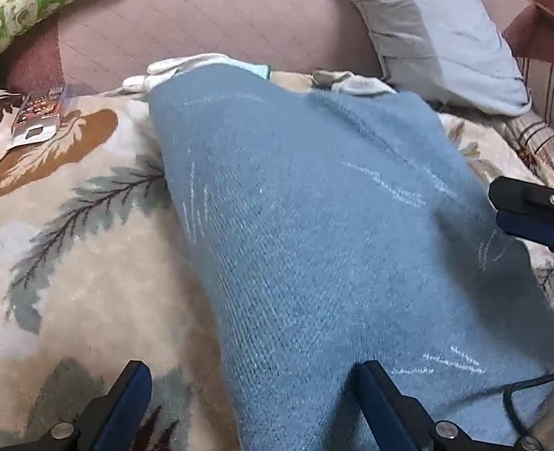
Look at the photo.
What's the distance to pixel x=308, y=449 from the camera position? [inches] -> roughly 3.5 in
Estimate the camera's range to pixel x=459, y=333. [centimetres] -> roughly 13.2 cm
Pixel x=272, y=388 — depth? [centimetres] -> roughly 9.5 cm
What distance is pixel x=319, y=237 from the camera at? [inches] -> roughly 5.2 in
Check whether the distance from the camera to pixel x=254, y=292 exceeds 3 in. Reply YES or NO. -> YES
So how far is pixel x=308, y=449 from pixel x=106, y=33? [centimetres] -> roughly 44.8 cm
